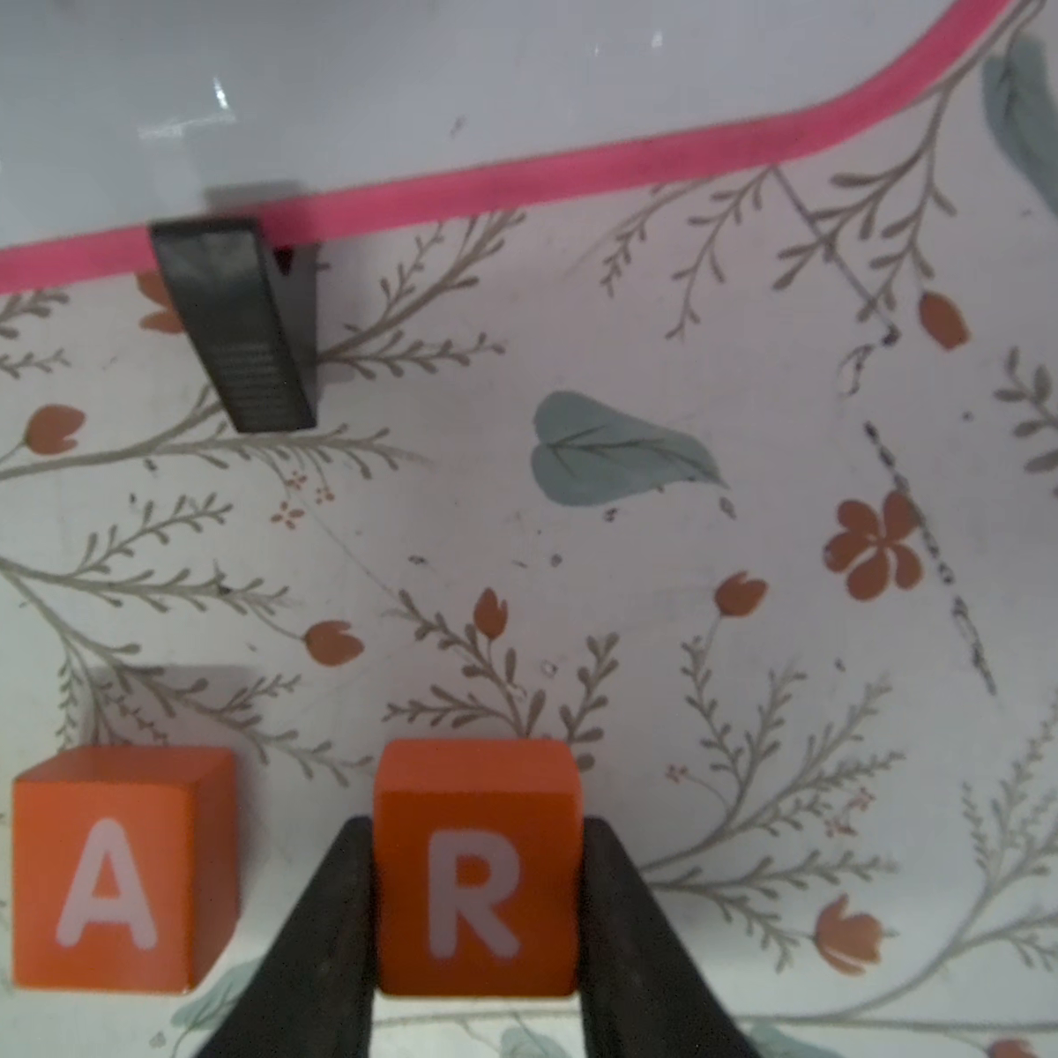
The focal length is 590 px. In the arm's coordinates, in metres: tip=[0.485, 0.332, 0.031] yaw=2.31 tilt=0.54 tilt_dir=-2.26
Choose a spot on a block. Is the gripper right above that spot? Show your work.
Block: pixel (122, 813)
Where the gripper would land: (478, 858)
Error right in the image ≈ -0.054 m
Error up in the image ≈ 0.007 m
Image right, in the arm's axes = (cos(yaw), sin(yaw)) = (cos(2.31), sin(2.31)) = (-0.674, 0.739)
Image up, in the arm's axes = (-sin(yaw), cos(yaw)) = (-0.739, -0.674)
Move = error right × image right + error up × image up = -0.054 × (-0.674, 0.739) + 0.007 × (-0.739, -0.674) = (0.031, -0.045) m
Goal = tip + move = (0.485, 0.332) + (0.031, -0.045) = (0.516, 0.287) m
Distance to move = √(0.031² + (-0.045)²) = 0.055 m
Lined up (within 0.02 m)? 0.055 ≥ 0.02, so no
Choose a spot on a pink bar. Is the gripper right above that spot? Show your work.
Pink bar: pixel (779, 137)
Where the gripper would land: (478, 858)
Error right in the image ≈ 0.043 m
Error up in the image ≈ 0.099 m
Image right, in the arm's axes = (cos(yaw), sin(yaw)) = (cos(2.31), sin(2.31)) = (-0.674, 0.739)
Image up, in the arm's axes = (-sin(yaw), cos(yaw)) = (-0.739, -0.674)
Move = error right × image right + error up × image up = 0.043 × (-0.674, 0.739) + 0.099 × (-0.739, -0.674) = (-0.102, -0.035) m
Goal = tip + move = (0.485, 0.332) + (-0.102, -0.035) = (0.383, 0.297) m
Distance to move = √((-0.102)² + (-0.035)²) = 0.108 m
Lined up (within 0.02 m)? 0.108 ≥ 0.02, so no
